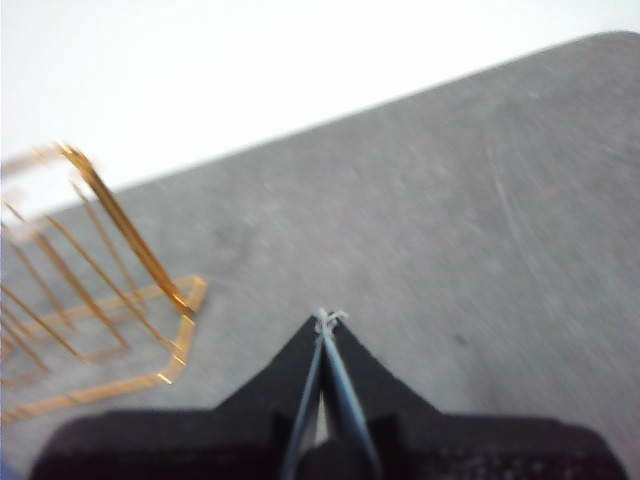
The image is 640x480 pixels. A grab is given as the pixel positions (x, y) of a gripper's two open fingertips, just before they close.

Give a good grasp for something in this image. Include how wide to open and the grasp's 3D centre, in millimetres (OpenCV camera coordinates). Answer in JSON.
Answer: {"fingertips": [[90, 327], [115, 310]], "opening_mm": 27, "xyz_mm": [-220, 79, 444]}

